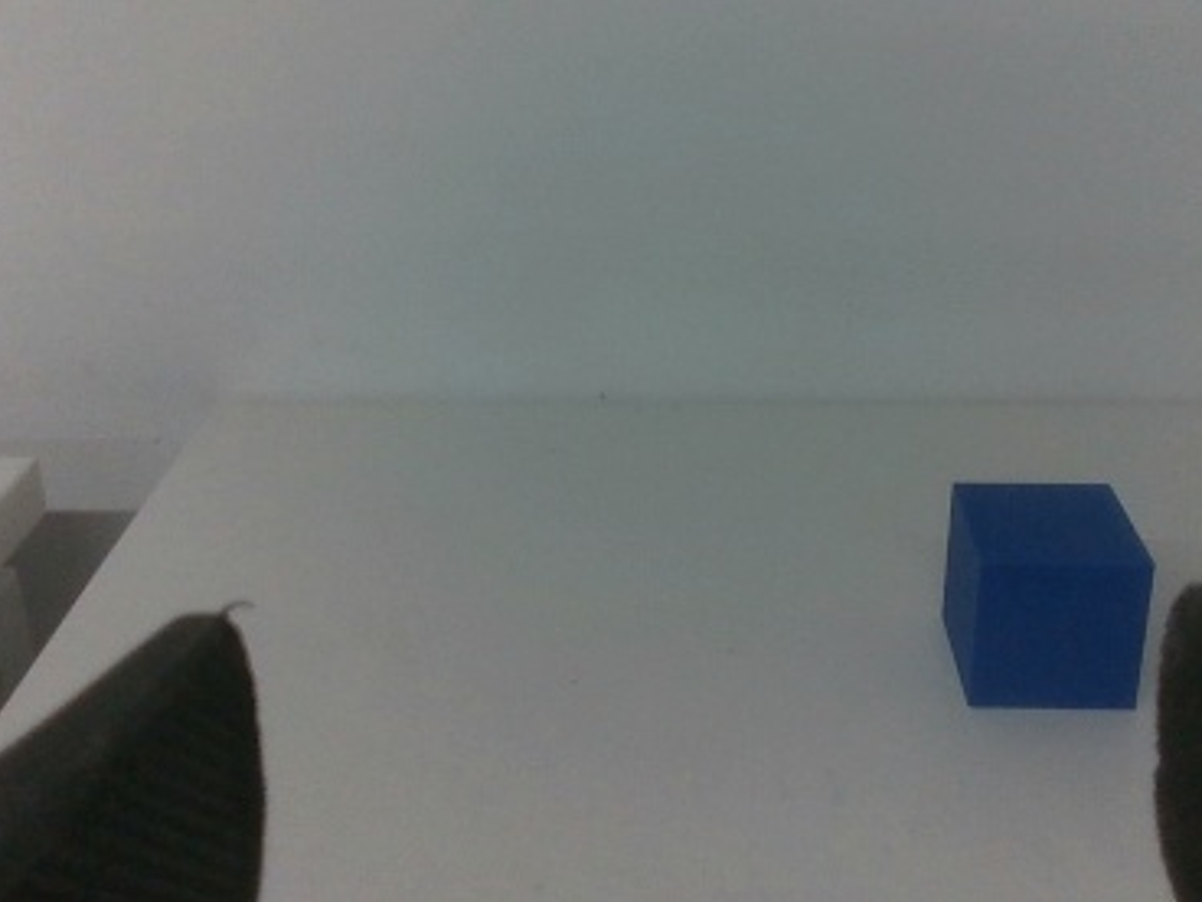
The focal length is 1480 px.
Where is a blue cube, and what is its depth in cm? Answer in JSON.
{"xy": [1046, 576], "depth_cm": 43.2}
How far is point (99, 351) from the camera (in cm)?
64.8
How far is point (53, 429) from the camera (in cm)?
66.2
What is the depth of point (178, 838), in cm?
10.2
